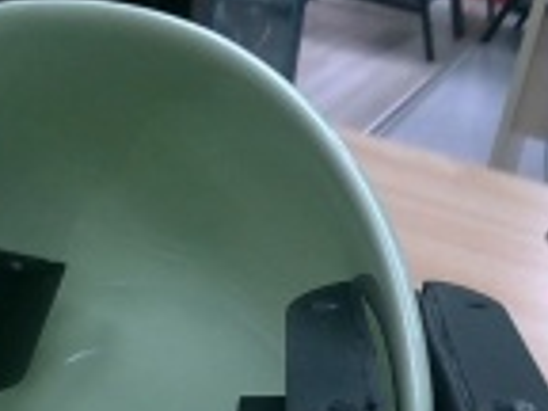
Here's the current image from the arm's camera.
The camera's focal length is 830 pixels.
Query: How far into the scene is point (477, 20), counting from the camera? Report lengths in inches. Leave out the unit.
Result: 167.1
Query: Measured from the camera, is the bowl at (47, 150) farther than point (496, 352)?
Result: Yep.
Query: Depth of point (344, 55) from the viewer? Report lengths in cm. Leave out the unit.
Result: 334.1
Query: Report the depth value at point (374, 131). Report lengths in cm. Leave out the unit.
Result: 260.9
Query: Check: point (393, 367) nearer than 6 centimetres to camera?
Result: Nope.
